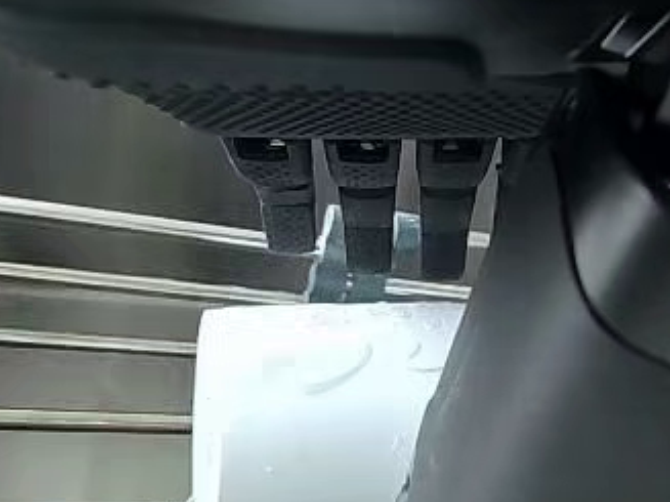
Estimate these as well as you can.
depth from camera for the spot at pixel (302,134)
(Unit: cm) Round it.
approximately 9 cm

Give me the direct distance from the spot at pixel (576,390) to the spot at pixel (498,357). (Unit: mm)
approximately 12 mm

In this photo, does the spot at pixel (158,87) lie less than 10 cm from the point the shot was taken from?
yes

